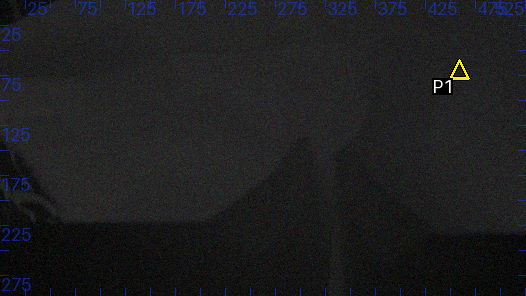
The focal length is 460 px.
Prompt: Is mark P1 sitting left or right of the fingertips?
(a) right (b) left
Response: a

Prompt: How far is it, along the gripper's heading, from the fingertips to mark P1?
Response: 0.009 m

